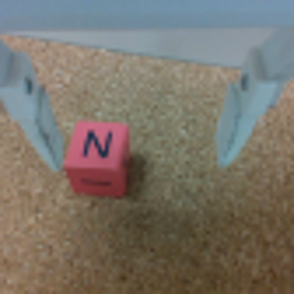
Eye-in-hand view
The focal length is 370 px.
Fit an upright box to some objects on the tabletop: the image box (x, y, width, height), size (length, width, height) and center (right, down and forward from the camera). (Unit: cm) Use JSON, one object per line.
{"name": "red letter cube", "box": [63, 122, 67, 74], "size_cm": [3.6, 3.6, 3.5], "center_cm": [-3.0, 0.9, 24.3]}

